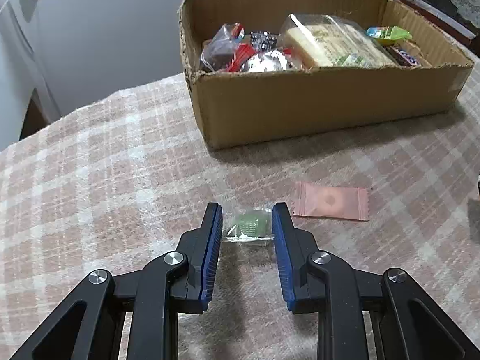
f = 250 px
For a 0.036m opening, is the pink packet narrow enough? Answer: Yes
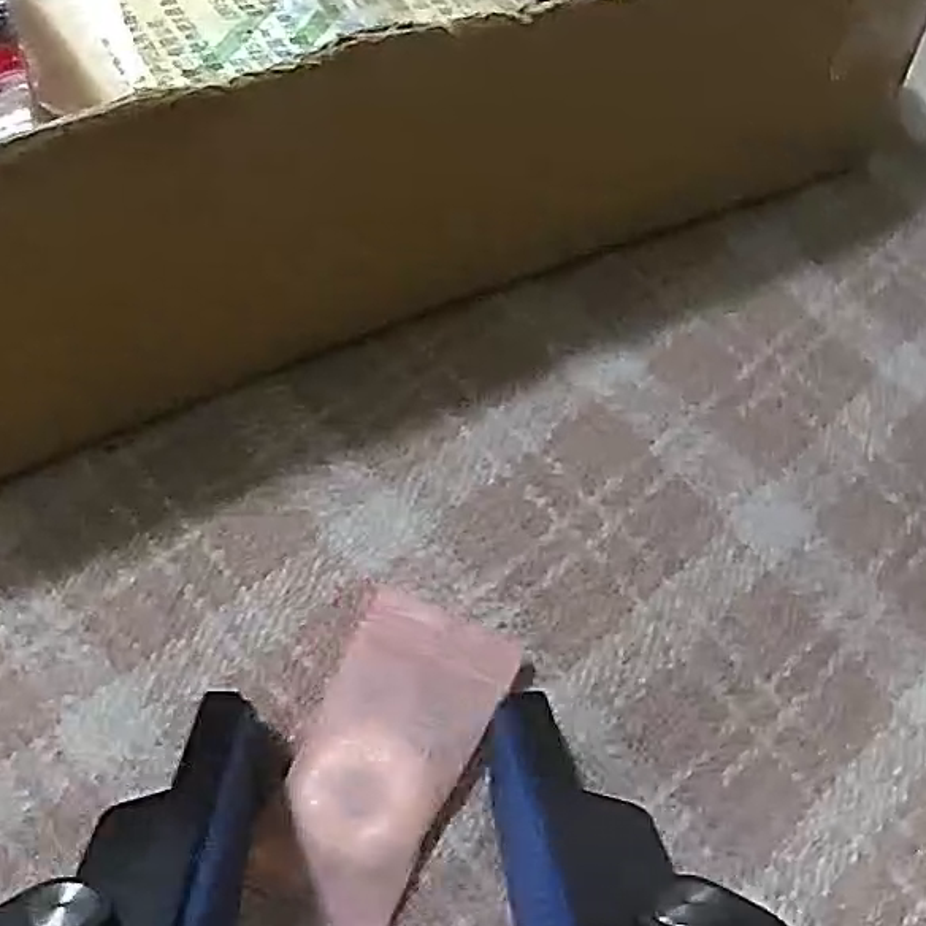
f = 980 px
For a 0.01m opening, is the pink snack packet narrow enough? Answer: No
